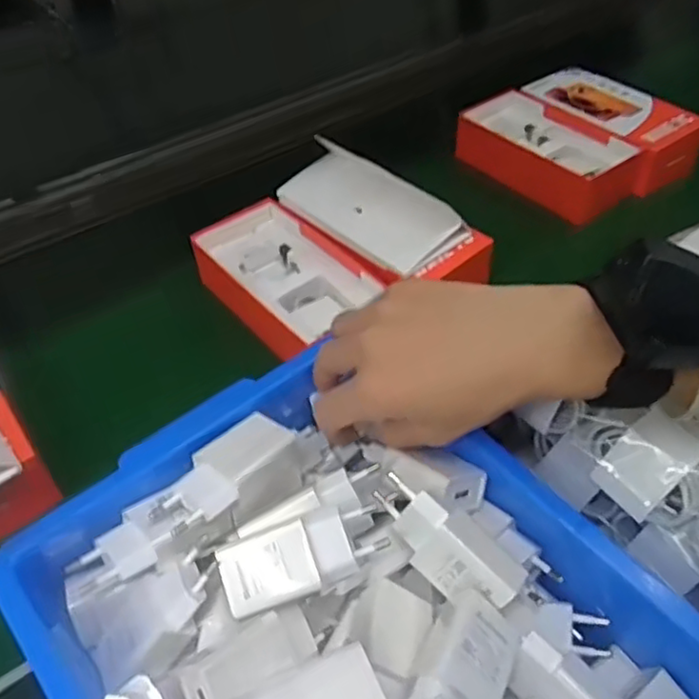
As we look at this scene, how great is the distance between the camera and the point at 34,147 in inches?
42.14

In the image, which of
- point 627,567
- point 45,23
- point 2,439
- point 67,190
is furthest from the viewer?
point 45,23

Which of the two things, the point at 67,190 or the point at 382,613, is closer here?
the point at 382,613

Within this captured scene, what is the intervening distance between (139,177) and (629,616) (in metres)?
0.611

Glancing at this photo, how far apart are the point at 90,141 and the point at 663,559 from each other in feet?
3.469

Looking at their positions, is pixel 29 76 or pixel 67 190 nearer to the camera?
pixel 67 190

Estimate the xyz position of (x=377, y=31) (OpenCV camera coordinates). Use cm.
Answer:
(6.6, -74.3, 151.2)

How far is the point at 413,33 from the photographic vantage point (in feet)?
4.940

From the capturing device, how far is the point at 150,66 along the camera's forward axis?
42.70 inches

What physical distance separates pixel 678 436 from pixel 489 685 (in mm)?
162

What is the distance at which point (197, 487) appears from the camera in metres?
0.351

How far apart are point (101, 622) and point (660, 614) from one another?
27.8cm

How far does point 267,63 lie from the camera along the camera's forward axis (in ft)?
3.317

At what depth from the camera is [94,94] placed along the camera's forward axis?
3.543 ft

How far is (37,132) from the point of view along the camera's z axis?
3.501ft

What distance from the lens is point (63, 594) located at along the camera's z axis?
34.3cm

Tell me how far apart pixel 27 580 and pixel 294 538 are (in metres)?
0.131

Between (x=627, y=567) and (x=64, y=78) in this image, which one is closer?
(x=627, y=567)

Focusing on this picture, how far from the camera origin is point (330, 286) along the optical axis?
555 mm

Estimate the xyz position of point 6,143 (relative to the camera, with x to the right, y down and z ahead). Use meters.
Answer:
(-0.557, -0.335, 1.057)

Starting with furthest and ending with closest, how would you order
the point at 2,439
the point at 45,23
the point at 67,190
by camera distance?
the point at 45,23 → the point at 67,190 → the point at 2,439

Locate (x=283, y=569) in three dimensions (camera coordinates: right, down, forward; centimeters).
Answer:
(-3.2, 10.6, 32.4)

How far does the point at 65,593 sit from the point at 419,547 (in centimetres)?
18.4
